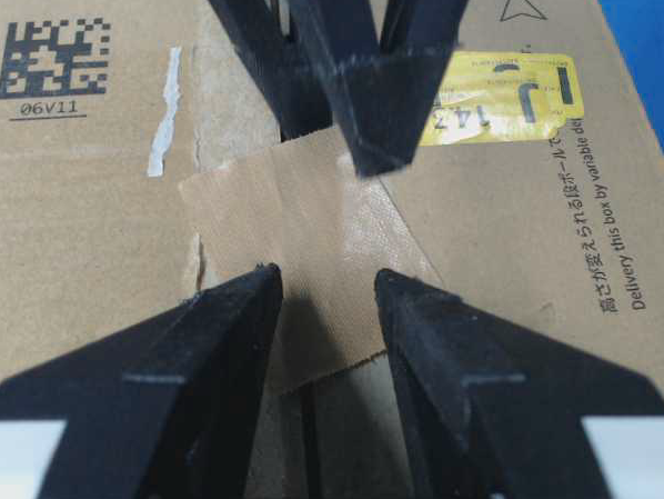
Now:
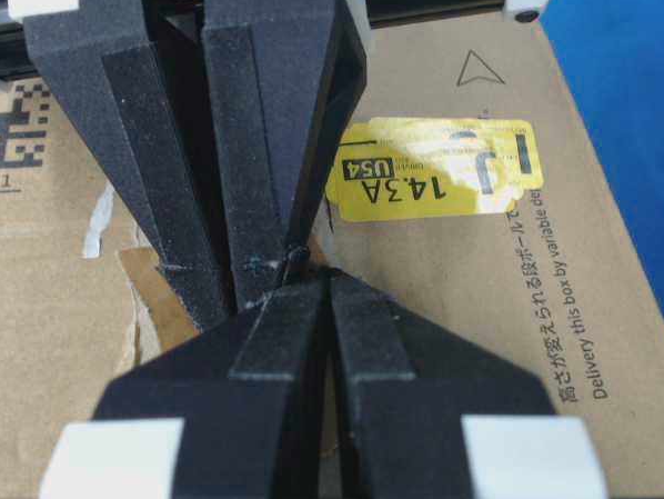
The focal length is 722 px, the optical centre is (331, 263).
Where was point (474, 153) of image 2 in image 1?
[517, 84]
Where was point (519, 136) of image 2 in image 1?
[560, 69]
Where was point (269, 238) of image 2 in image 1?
moved
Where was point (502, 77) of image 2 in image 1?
[544, 13]
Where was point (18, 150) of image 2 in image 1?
[82, 79]
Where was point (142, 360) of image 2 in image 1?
[207, 269]
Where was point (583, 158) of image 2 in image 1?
[622, 90]
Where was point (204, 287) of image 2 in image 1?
moved
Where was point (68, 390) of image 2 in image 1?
[139, 295]
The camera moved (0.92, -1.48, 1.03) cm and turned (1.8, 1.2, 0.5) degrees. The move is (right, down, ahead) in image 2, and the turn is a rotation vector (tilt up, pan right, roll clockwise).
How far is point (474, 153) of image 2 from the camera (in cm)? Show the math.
In image 1: (517, 84)
Lens distortion: small
Corrected for the turn = (517, 84) rotated by (-1.8, -1.2, -0.5) degrees = (498, 107)
Parallax in y = 107 - 153 = -46 px
Pixels from centre = 107 - 263 = -156 px
Depth = (focal length · move down - pixels from centre · move ahead) / parallax = (722 · (-1.48) - (-156) · 1.03) / (-46) = (-1068.56 - (-160.68)) / (-46) = -907.88 / (-46) = 19.7 cm
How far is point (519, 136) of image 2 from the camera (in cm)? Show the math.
In image 1: (560, 69)
Lens distortion: small
Corrected for the turn = (560, 69) rotated by (-1.8, -1.2, -0.5) degrees = (540, 92)
Parallax in y = 92 - 136 = -44 px
Pixels from centre = 92 - 263 = -171 px
Depth = (focal length · move down - pixels from centre · move ahead) / parallax = (722 · (-1.48) - (-171) · 1.03) / (-44) = (-1068.56 - (-176.13)) / (-44) = -892.43 / (-44) = 20.3 cm
